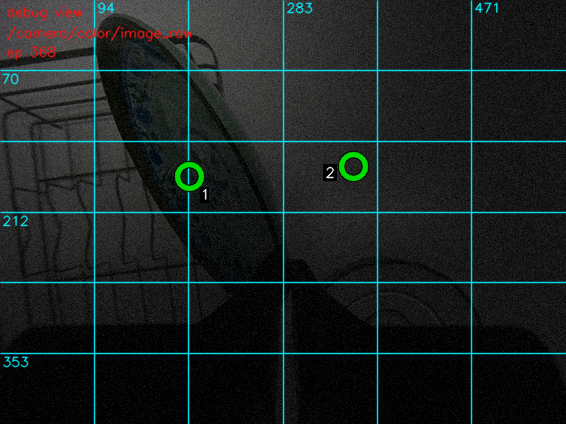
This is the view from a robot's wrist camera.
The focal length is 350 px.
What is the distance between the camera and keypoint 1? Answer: roughly 205 millimetres
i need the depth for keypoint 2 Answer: roughly 381 millimetres
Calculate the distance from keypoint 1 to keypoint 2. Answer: roughly 220 millimetres
